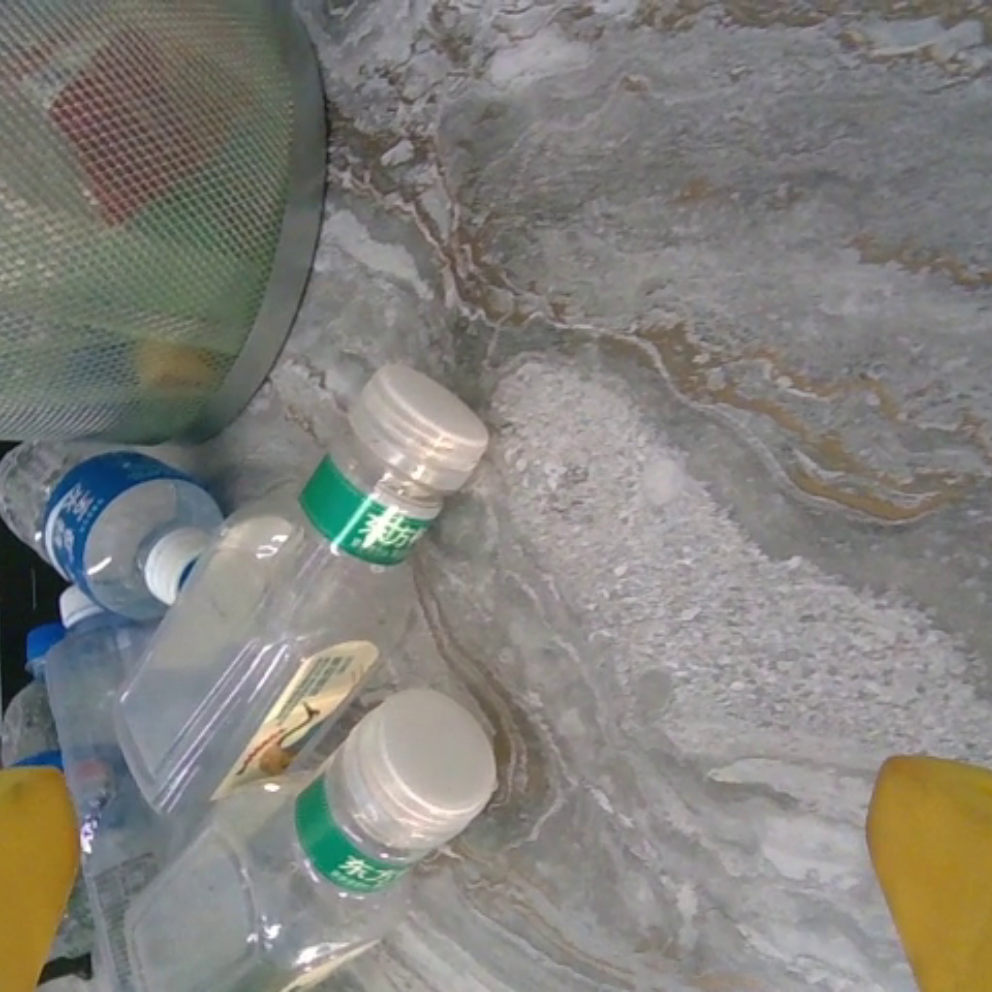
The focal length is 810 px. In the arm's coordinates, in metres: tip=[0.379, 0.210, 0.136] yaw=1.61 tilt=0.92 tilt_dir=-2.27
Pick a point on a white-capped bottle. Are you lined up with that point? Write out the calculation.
White-capped bottle: at (290, 883)
Going straight down, the gripper lands at: (847, 697)
Error right in the image ~ -0.141 m
Error up in the image ~ -0.058 m
Image right, in the arm's axes = (cos(yaw), sin(yaw)) = (cos(1.61), sin(1.61)) = (-0.039, 0.999)
Image up, in the arm's axes = (-sin(yaw), cos(yaw)) = (-0.999, -0.039)
Move = error right * image right + error up * image up = -0.141 * (-0.039, 0.999) + (-0.058) * (-0.999, -0.039) = (0.063, -0.139) m
New position = tip + move = (0.379, 0.210) + (0.063, -0.139) = (0.442, 0.071) m
Length of the move = sqrt(0.063**2 + (-0.139)**2) = 0.153 m
Lined up (within 0.02 m)? 0.153 >= 0.02, so no
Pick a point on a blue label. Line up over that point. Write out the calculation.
Blue label: at (102, 476)
Going straight down, the gripper lands at: (847, 697)
Error right in the image ~ -0.260 m
Error up in the image ~ 0.074 m
Image right, in the arm's axes = (cos(yaw), sin(yaw)) = (cos(1.61), sin(1.61)) = (-0.039, 0.999)
Image up, in the arm's axes = (-sin(yaw), cos(yaw)) = (-0.999, -0.039)
Move = error right * image right + error up * image up = -0.260 * (-0.039, 0.999) + 0.074 * (-0.999, -0.039) = (-0.064, -0.263) m
New position = tip + move = (0.379, 0.210) + (-0.064, -0.263) = (0.315, -0.053) m
Length of the move = sqrt((-0.064)**2 + (-0.263)**2) = 0.271 m
Lined up already (within 0.02 m)? 0.271 >= 0.02, so no
